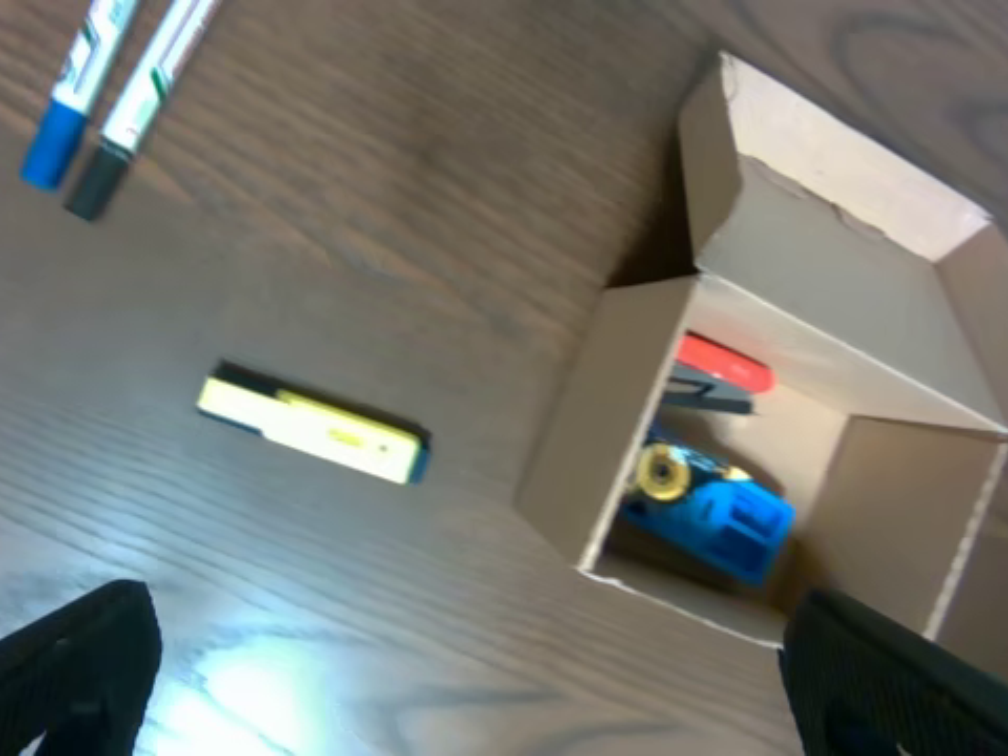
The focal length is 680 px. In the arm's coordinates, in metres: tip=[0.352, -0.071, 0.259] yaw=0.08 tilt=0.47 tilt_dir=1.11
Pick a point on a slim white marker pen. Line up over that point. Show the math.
Slim white marker pen: at (173, 45)
Going straight down, the gripper lands at: (332, 418)
Offset right in the picture ≈ -0.073 m
Offset up in the picture ≈ 0.174 m
Picture right, in the arm's axes = (cos(yaw), sin(yaw)) = (cos(0.08), sin(0.08)) = (0.997, 0.080)
Picture up, in the arm's axes = (-sin(yaw), cos(yaw)) = (-0.080, 0.997)
Move = offset right × picture right + offset up × picture up = -0.073 × (0.997, 0.080) + 0.174 × (-0.080, 0.997) = (-0.087, 0.168) m
New position = tip + move = (0.352, -0.071) + (-0.087, 0.168) = (0.265, 0.097) m
Length of the move = √((-0.087)² + 0.168²) = 0.189 m
Lined up before moving (within 0.02 m)? 0.189 ≥ 0.02, so no
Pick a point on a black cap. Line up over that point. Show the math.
Black cap: at (108, 166)
Going straight down, the gripper lands at: (332, 418)
Offset right in the picture ≈ -0.102 m
Offset up in the picture ≈ 0.118 m
Picture right, in the arm's axes = (cos(yaw), sin(yaw)) = (cos(0.08), sin(0.08)) = (0.997, 0.080)
Picture up, in the arm's axes = (-sin(yaw), cos(yaw)) = (-0.080, 0.997)
Move = offset right × picture right + offset up × picture up = -0.102 × (0.997, 0.080) + 0.118 × (-0.080, 0.997) = (-0.111, 0.109) m
New position = tip + move = (0.352, -0.071) + (-0.111, 0.109) = (0.241, 0.038) m
Length of the move = √((-0.111)² + 0.109²) = 0.156 m
Lined up before moving (within 0.02 m)? 0.156 ≥ 0.02, so no
